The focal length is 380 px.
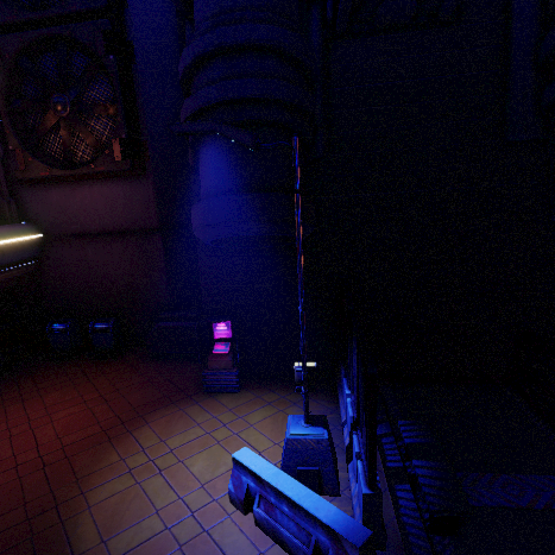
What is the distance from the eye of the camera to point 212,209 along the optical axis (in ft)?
23.7

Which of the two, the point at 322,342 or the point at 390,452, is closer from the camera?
the point at 390,452

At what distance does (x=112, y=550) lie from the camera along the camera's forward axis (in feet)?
17.8

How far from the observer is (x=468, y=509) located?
537 centimetres

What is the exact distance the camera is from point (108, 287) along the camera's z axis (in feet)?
44.3

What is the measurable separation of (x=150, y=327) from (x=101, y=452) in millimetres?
5297

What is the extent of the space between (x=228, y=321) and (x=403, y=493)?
18.7 ft

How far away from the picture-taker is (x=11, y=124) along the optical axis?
38.4 feet

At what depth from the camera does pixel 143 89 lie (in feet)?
39.4

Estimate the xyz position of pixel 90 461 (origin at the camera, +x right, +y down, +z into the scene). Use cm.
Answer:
(-385, 380, 741)

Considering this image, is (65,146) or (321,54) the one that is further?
(65,146)

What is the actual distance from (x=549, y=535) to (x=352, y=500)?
284 centimetres

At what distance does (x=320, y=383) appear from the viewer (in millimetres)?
10206

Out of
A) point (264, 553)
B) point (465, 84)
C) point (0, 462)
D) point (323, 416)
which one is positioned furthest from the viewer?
point (465, 84)

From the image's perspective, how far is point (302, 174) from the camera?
8.08 m

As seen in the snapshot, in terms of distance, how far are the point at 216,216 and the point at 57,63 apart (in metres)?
8.58

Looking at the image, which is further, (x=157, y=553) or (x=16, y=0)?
(x=16, y=0)

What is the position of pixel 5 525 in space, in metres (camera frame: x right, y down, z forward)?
(-4.58, 4.18, 5.90)

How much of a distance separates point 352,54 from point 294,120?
10.9ft

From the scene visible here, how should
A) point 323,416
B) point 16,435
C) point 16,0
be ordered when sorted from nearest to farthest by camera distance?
point 323,416, point 16,435, point 16,0

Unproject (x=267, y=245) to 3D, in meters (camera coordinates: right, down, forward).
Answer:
(-0.26, -0.75, 9.23)

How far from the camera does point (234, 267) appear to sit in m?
10.3

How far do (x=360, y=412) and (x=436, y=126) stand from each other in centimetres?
703
